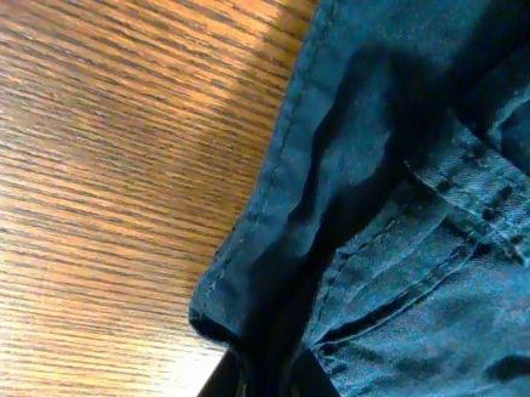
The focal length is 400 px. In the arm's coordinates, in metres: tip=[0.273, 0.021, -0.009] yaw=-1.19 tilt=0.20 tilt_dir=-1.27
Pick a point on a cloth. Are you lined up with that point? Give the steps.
Cloth: pixel (426, 298)
Going straight down, the gripper lands at: (264, 345)
Gap right in the picture ≈ 0.039 m
Gap up in the picture ≈ 0.014 m
Picture right, in the arm's axes = (cos(yaw), sin(yaw)) = (cos(-1.19), sin(-1.19)) = (0.372, -0.928)
Picture up, in the arm's axes = (-sin(yaw), cos(yaw)) = (0.928, 0.372)
Move = gap right × picture right + gap up × picture up = 0.039 × (0.372, -0.928) + 0.014 × (0.928, 0.372) = (0.028, -0.031) m
Goal = tip + move = (0.273, 0.021) + (0.028, -0.031) = (0.301, -0.010) m
Length of the move = √(0.028² + (-0.031)²) = 0.042 m
Lined up (within 0.02 m)? 0.042 ≥ 0.02, so no
